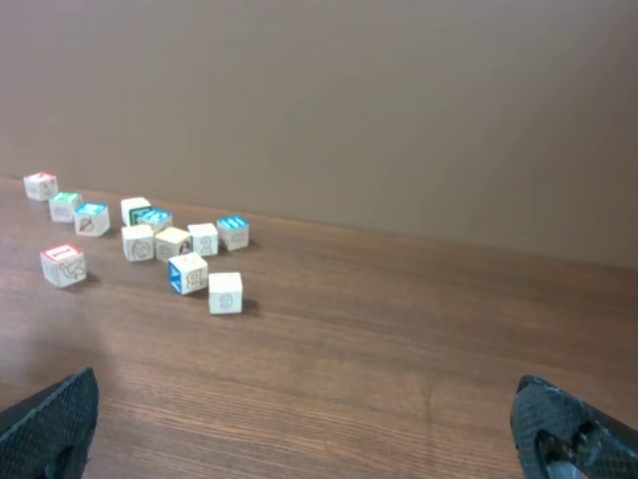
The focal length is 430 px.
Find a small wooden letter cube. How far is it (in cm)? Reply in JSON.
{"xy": [225, 281], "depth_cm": 41.7}
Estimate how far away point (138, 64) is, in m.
0.578
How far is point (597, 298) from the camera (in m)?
0.518
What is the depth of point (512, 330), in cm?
44.2
